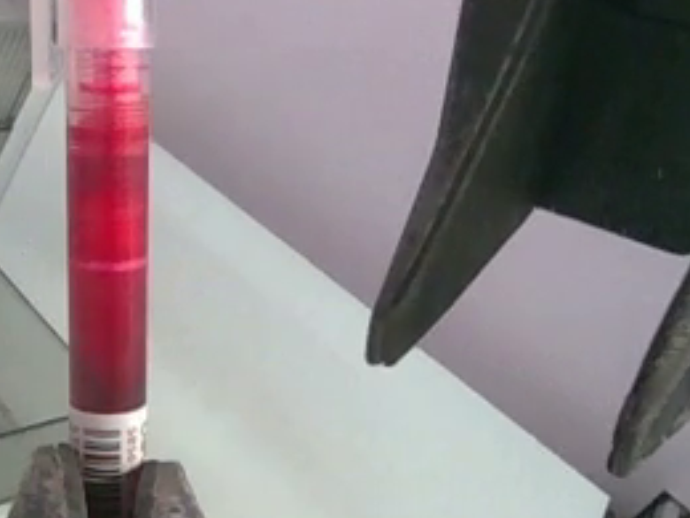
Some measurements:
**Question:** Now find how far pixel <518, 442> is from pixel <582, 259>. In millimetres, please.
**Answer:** Around 124 mm, point to point.

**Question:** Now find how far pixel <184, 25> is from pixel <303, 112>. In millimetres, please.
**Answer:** Around 106 mm, point to point.

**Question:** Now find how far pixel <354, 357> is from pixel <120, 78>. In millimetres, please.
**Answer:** Around 584 mm, point to point.

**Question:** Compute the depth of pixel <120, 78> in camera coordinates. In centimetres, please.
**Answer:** About 12.6 cm from the camera.

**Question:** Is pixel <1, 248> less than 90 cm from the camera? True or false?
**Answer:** True.

